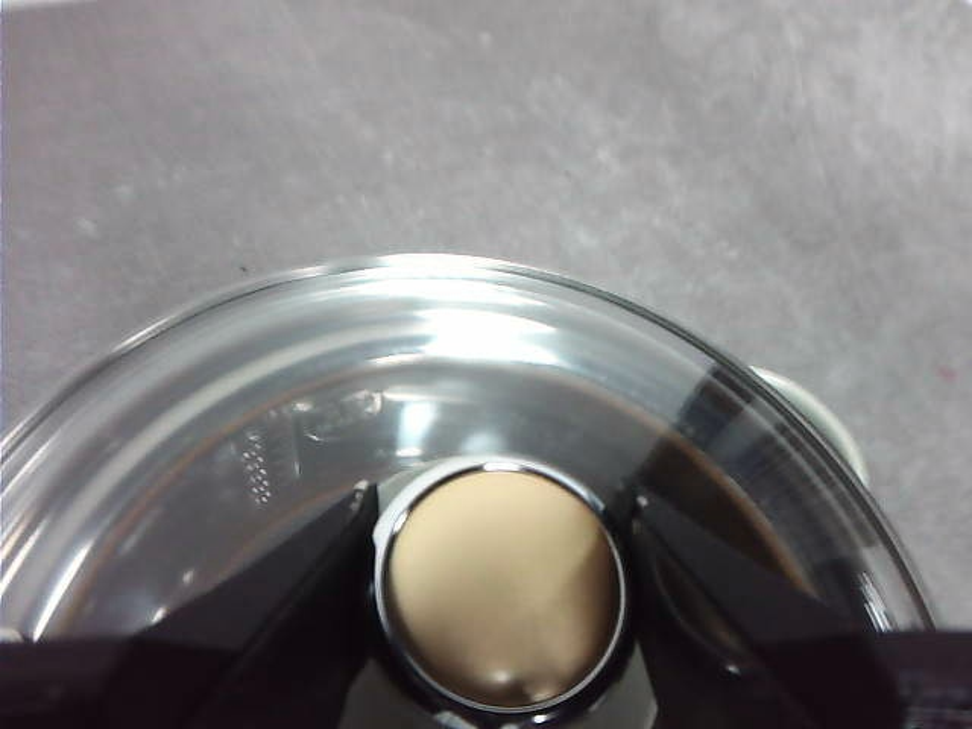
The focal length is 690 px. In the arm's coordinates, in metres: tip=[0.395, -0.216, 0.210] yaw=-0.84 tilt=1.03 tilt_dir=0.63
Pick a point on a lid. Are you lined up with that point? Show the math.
Lid: at (234, 418)
Where the gripper would land if it went straight down: (497, 504)
Offset right in the picture: about -0.064 m
Offset up in the picture: about 0.043 m
Picture right, in the arm's axes = (cos(yaw), sin(yaw)) = (cos(-0.84), sin(-0.84)) = (0.667, -0.745)
Picture up, in the arm's axes = (-sin(yaw), cos(yaw)) = (0.745, 0.667)
Move = offset right * picture right + offset up * picture up = -0.064 * (0.667, -0.745) + 0.043 * (0.745, 0.667) = (-0.011, 0.076) m
Goal = tip + move = (0.395, -0.216) + (-0.011, 0.076) = (0.384, -0.140) m
Distance to move = sqrt((-0.011)^2 + 0.076^2) = 0.077 m
Lined up (within 0.02 m)? 0.077 >= 0.02, so no
